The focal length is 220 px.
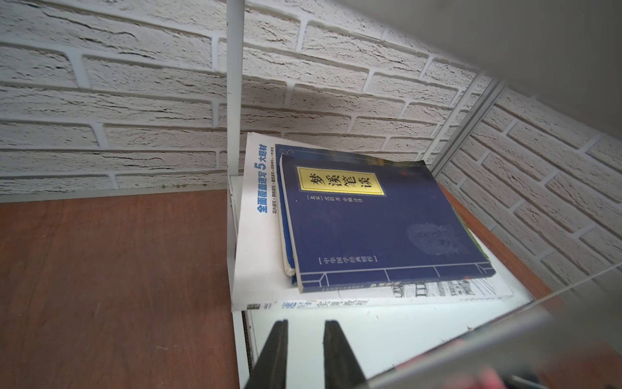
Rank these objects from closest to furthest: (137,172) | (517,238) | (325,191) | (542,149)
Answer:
(325,191), (137,172), (542,149), (517,238)

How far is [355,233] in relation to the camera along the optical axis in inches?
7.17

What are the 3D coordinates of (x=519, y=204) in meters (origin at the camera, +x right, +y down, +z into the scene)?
(0.576, 0.013, 0.588)

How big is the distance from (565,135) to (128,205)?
926 millimetres

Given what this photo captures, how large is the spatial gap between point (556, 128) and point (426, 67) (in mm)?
343

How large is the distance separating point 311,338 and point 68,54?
42.4 cm

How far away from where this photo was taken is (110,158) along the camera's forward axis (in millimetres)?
376

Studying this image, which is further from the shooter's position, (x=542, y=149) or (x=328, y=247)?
(x=542, y=149)

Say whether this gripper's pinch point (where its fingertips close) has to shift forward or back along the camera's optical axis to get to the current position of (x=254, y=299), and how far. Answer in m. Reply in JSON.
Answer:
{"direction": "forward", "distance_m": 0.048}

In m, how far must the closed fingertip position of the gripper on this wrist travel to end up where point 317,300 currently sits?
0.059

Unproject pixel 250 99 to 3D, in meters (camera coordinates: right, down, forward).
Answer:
(-0.103, -0.170, 0.398)

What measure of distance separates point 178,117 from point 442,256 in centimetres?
42.4

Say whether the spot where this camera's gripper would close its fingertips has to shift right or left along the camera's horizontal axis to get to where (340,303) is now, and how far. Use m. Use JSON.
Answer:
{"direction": "right", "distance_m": 0.025}

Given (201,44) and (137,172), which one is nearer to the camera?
(201,44)

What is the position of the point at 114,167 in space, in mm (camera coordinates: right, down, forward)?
(-341, -53, 386)

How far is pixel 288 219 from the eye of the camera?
0.587ft

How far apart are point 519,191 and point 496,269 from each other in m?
0.530

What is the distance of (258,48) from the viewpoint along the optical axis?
0.350 metres

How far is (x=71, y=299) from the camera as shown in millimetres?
272

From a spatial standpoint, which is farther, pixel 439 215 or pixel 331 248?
pixel 439 215

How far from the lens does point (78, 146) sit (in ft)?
1.137

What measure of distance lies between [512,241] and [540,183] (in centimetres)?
16.2

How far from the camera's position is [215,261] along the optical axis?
35.0 centimetres

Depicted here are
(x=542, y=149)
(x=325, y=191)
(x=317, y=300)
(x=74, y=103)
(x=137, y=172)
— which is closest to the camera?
(x=317, y=300)

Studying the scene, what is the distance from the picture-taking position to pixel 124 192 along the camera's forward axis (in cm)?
39.8

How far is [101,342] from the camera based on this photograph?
25.2cm

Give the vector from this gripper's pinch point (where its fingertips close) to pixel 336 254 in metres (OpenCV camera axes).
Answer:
(0.023, -0.011, 0.070)
